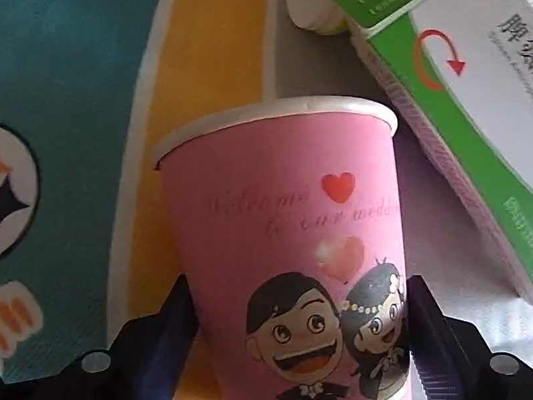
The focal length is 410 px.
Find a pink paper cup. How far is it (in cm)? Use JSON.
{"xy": [282, 197], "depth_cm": 7.9}
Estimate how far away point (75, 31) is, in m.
0.15
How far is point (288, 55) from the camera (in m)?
0.18
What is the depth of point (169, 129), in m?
0.15
